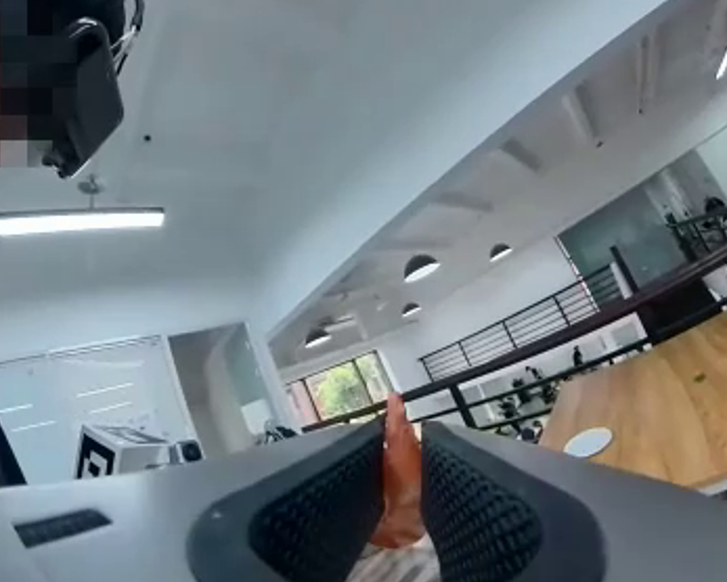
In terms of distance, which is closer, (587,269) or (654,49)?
(654,49)

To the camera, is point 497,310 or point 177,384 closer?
point 177,384

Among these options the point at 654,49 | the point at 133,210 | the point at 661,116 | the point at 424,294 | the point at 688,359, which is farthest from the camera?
the point at 424,294

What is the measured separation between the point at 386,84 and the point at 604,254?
5452 millimetres

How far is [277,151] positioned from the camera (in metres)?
2.753

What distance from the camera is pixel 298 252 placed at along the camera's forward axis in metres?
2.691

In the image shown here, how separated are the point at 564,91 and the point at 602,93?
3.801m

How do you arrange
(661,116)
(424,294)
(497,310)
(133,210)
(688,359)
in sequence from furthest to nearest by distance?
(424,294), (497,310), (661,116), (133,210), (688,359)

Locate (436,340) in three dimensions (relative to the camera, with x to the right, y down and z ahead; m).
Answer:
(1.822, 1.248, 7.751)

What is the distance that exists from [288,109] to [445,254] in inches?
205.67

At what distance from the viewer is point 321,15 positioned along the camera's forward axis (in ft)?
5.816

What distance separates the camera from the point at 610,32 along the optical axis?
87.3cm

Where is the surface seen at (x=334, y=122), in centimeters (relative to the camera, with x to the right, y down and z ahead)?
(-24.3, -126.9, 223.1)

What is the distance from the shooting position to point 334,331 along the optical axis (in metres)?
5.952

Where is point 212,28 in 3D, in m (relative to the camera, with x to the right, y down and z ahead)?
(-1.003, -1.640, 1.588)

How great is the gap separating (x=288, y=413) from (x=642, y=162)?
21.706ft

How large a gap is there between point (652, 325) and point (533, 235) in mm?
5244

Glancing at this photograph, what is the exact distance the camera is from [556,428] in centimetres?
95.7

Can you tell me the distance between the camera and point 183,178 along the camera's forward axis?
2.580m

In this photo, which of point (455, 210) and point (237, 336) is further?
point (455, 210)

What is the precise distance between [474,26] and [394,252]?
4.659 m

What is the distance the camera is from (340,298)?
656.4cm

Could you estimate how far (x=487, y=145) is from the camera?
4.773 feet
